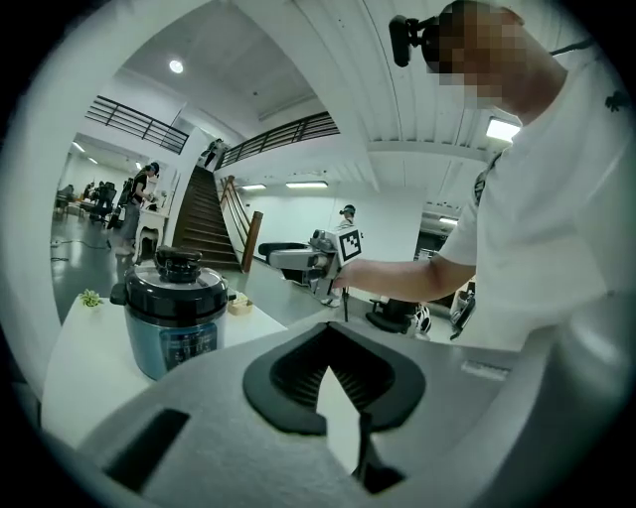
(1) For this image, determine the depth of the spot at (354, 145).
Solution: The spot at (354, 145) has a depth from the camera of 1830 mm.
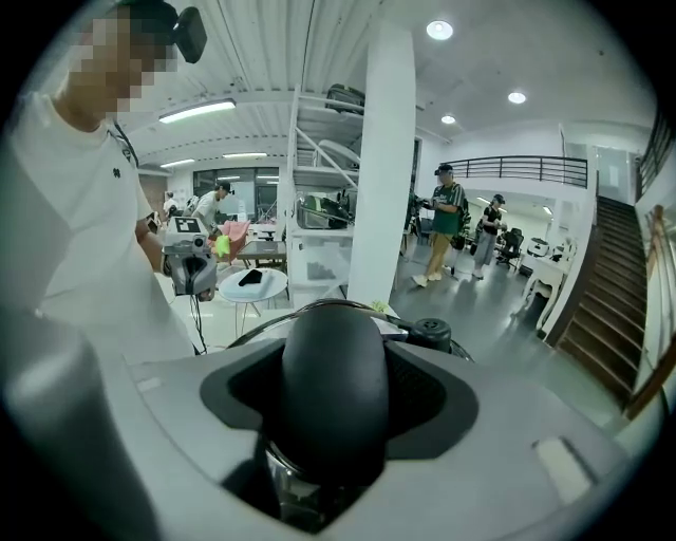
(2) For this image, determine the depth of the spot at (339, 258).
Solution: The spot at (339, 258) has a depth from the camera of 1290 mm.
